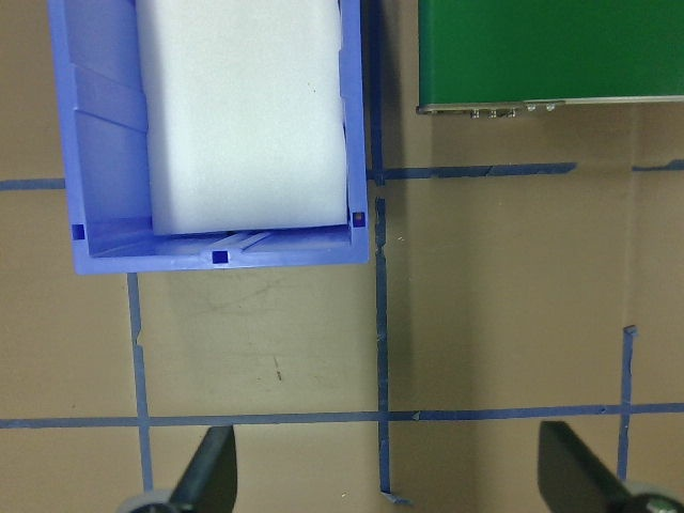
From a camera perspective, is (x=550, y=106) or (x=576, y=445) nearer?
(x=576, y=445)

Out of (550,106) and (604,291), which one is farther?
(604,291)

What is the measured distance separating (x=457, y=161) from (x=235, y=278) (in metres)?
0.239

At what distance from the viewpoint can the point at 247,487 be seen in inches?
20.07

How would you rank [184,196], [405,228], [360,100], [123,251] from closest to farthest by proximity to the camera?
[360,100] → [123,251] → [184,196] → [405,228]

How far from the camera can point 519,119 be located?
455 millimetres

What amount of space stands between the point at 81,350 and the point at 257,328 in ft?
0.585

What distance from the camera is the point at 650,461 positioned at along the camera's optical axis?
0.497m

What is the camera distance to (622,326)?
0.479 meters

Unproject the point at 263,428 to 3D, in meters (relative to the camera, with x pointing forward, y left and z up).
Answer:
(0.501, 0.084, -0.173)

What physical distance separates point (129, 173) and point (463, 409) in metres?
0.377

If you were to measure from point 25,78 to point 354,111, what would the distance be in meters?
0.342

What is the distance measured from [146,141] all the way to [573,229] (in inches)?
15.63

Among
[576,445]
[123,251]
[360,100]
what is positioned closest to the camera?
[576,445]

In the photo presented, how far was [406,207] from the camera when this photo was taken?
46.8 centimetres

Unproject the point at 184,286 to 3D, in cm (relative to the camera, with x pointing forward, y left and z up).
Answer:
(48.3, 15.8, -2.9)

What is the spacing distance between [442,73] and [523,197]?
14.9cm

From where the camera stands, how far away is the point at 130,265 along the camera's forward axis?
13.30 inches

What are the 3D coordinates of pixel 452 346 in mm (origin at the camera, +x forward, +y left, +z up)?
(485, -104, -88)

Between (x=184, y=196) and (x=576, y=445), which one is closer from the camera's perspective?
(x=576, y=445)

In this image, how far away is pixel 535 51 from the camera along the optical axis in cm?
38.0

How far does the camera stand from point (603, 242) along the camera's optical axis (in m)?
0.469

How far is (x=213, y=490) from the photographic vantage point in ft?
0.386
